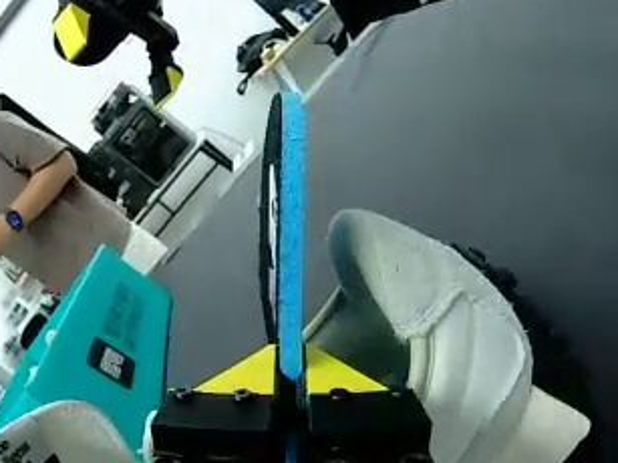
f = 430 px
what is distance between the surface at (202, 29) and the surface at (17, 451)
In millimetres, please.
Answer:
Approximately 3095 mm
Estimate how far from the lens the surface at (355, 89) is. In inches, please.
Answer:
Approximately 25 in
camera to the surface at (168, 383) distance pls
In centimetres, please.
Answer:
Approximately 45 cm
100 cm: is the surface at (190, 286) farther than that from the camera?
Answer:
No
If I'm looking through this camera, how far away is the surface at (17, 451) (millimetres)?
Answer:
Approximately 105 mm
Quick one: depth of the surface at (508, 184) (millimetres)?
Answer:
Approximately 253 mm
